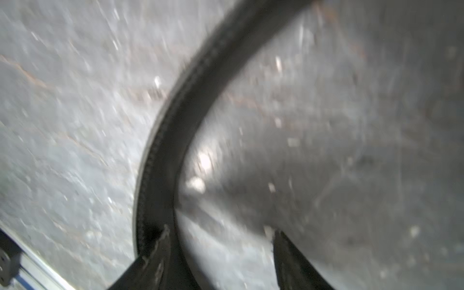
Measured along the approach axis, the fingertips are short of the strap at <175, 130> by 24mm.
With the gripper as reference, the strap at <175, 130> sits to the left.
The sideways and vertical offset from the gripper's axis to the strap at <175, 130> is 29mm to the left and 53mm up.
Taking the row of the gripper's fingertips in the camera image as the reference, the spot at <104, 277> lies below it.
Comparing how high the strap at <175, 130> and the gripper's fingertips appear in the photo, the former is higher.
